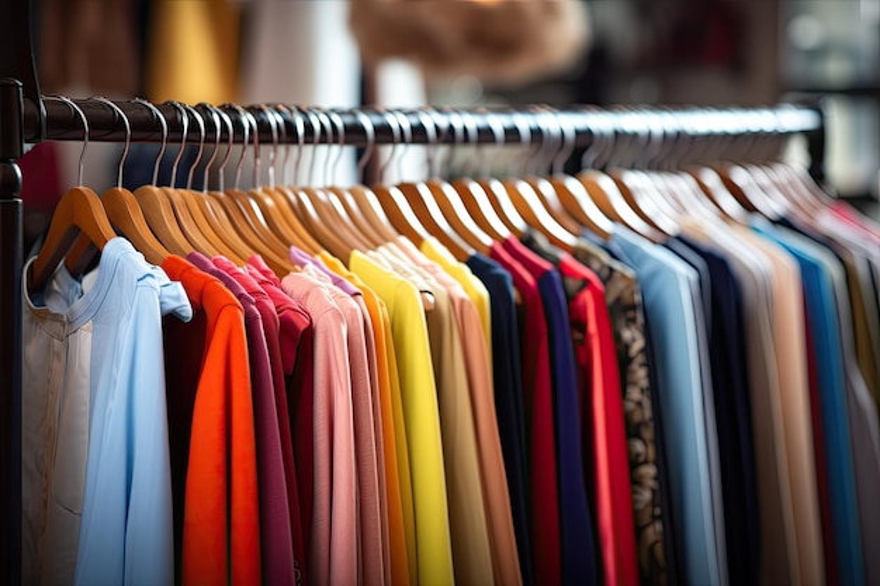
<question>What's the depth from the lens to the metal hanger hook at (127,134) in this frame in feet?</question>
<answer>5.5</answer>
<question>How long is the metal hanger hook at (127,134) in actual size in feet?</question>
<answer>0.3</answer>
